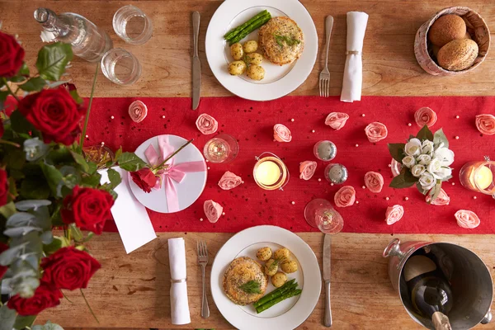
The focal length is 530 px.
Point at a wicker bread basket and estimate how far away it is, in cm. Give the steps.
Location: (473, 30)
Endpoints: (416, 58), (486, 24)
Apparent span = √((486 − 416)² + (58 − 24)²) = 78 px
Actual span ≈ 17.8 cm
Depth = focal length × actual span ÷ apparent span = 530 × 17.8 ÷ 78 = 120.9 cm
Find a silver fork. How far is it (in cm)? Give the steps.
Location: (325, 70)
Endpoints: (323, 96), (329, 16)
Apparent span = √((329 − 323)² + (96 − 16)²) = 80 px
Actual span ≈ 19.3 cm
Depth = focal length × actual span ÷ apparent span = 530 × 19.3 ÷ 80 = 127.9 cm
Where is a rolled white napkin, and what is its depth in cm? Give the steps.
Location: (354, 58)
Endpoints: (351, 101), (358, 11)
Apparent span = √((358 − 351)² + (101 − 11)²) = 90 px
Actual span ≈ 21.4 cm
Depth = focal length × actual span ÷ apparent span = 530 × 21.4 ÷ 90 = 126.0 cm
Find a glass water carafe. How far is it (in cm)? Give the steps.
Location: (74, 33)
Endpoints: (35, 12), (108, 49)
Apparent span = √((108 − 35)² + (49 − 12)²) = 82 px
Actual span ≈ 19.1 cm
Depth = focal length × actual span ÷ apparent span = 530 × 19.1 ÷ 82 = 123.5 cm
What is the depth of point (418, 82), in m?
1.268
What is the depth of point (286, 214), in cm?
128.1
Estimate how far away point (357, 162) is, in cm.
127.5
